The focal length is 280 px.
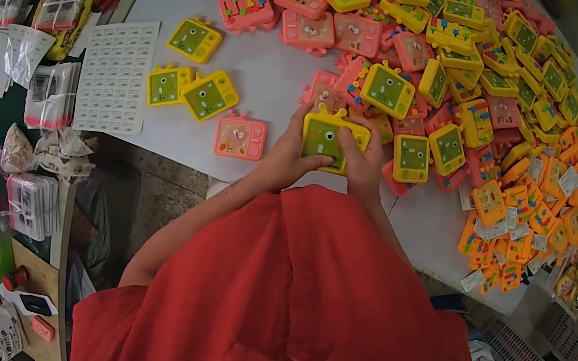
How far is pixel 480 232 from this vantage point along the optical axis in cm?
60.4

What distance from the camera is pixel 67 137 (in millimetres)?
563

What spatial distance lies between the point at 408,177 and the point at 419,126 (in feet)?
0.414

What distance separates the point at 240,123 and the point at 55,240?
25.78 inches

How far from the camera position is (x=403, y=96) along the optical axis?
524mm

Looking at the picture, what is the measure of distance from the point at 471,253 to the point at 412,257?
0.583ft

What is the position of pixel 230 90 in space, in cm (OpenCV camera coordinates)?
(-11.7, -18.9, 55.5)

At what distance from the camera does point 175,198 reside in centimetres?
133.0

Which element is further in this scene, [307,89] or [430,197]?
[430,197]

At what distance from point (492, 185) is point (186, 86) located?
2.500 ft

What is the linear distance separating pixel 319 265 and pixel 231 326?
0.098m

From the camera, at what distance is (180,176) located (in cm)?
131.5

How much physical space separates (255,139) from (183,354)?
0.475 m

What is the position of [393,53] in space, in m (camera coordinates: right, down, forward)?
(0.233, -0.283, 0.541)

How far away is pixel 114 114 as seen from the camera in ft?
1.883

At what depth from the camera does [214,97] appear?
0.554 metres

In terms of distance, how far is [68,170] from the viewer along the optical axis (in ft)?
1.889

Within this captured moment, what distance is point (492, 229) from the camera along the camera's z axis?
0.599 m

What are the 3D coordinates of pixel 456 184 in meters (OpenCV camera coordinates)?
(0.429, -0.006, 0.626)
